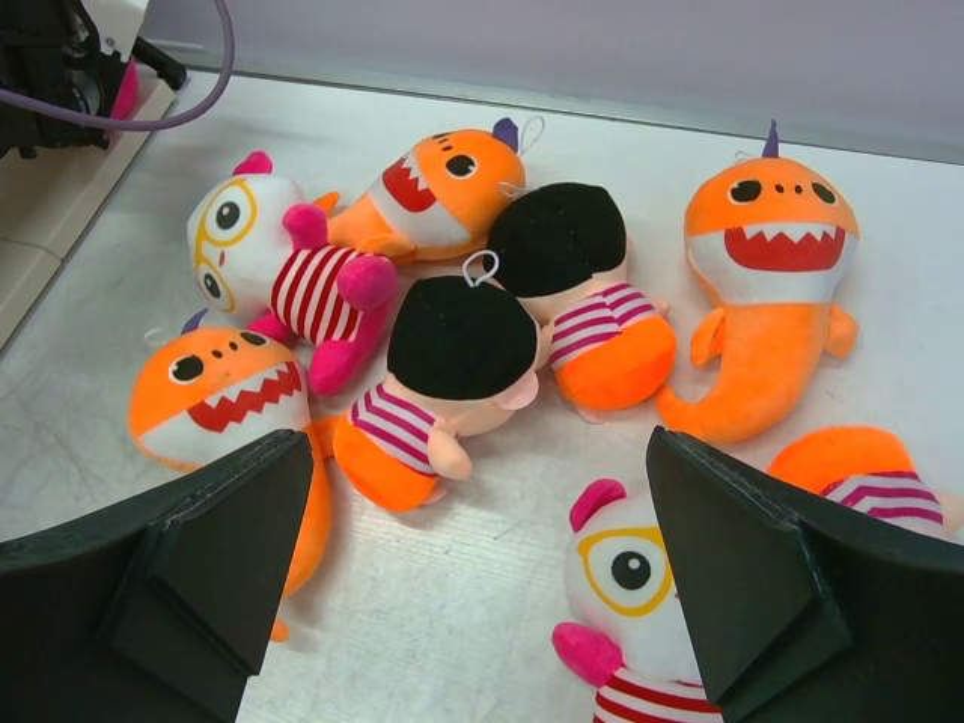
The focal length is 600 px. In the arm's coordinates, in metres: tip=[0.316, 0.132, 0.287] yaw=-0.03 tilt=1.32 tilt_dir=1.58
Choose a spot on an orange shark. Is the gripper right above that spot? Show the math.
Orange shark: at (771, 229)
Where the gripper would land: (536, 565)
Gap right in the picture ≈ 0.169 m
Gap up in the picture ≈ 0.200 m
Picture right, in the arm's axes = (cos(yaw), sin(yaw)) = (cos(-0.03), sin(-0.03)) = (1.000, -0.030)
Picture up, in the arm's axes = (-sin(yaw), cos(yaw)) = (0.030, 1.000)
Move = gap right · picture right + gap up · picture up = 0.169 · (1.000, -0.030) + 0.200 · (0.030, 1.000) = (0.175, 0.195) m
New position = tip + move = (0.316, 0.132) + (0.175, 0.195) = (0.491, 0.327) m
Length of the move = √(0.175² + 0.195²) = 0.262 m
Lined up (within 0.02 m)? 0.262 ≥ 0.02, so no
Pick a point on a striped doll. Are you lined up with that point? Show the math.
Striped doll: at (558, 241)
Where the gripper would land: (536, 565)
Gap right in the picture ≈ 0.028 m
Gap up in the picture ≈ 0.206 m
Picture right, in the arm's axes = (cos(yaw), sin(yaw)) = (cos(-0.03), sin(-0.03)) = (1.000, -0.030)
Picture up, in the arm's axes = (-sin(yaw), cos(yaw)) = (0.030, 1.000)
Move = gap right · picture right + gap up · picture up = 0.028 · (1.000, -0.030) + 0.206 · (0.030, 1.000) = (0.034, 0.205) m
New position = tip + move = (0.316, 0.132) + (0.034, 0.205) = (0.350, 0.337) m
Length of the move = √(0.034² + 0.205²) = 0.208 m
Lined up (within 0.02 m)? 0.208 ≥ 0.02, so no
